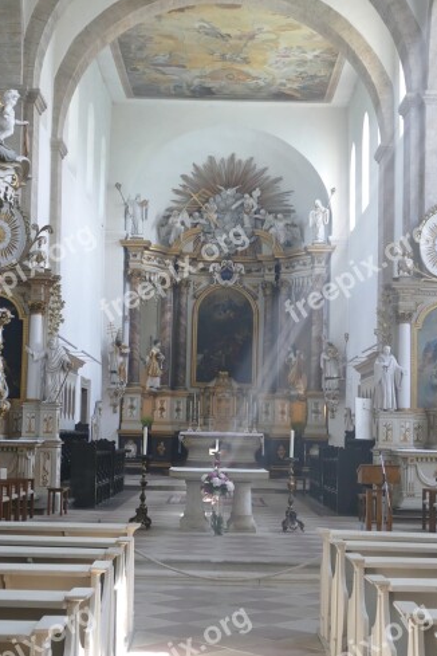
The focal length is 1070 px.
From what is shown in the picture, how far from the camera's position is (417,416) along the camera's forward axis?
15.2 m

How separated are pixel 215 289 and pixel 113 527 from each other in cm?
2126

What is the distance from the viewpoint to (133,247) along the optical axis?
2659 centimetres

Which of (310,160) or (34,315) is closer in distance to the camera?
(34,315)

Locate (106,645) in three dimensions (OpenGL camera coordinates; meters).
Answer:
(-0.59, -1.66, -5.61)

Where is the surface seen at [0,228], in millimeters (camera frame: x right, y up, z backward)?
(-3117, 1419, -15244)

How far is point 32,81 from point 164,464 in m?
12.4

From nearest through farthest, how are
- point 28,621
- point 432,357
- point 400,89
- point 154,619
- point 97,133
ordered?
point 28,621, point 154,619, point 432,357, point 400,89, point 97,133

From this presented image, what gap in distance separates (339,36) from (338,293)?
7.84m

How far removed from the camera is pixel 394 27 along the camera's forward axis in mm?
16394

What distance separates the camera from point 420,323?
50.2 ft

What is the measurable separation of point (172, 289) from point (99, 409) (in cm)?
407

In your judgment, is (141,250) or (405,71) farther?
(141,250)

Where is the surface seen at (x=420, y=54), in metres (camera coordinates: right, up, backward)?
(3.07, 4.16, -16.21)

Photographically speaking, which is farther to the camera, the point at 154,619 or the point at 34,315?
the point at 34,315

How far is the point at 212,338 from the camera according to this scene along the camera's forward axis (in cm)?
2804

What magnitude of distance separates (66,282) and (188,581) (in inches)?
452

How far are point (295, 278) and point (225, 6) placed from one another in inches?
332

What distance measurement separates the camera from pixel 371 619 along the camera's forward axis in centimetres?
600

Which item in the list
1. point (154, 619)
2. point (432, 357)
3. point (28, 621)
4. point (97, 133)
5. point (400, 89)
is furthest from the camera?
point (97, 133)

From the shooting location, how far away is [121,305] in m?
26.6

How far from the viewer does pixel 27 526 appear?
7173 mm

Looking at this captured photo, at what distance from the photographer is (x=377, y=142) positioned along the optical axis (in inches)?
861
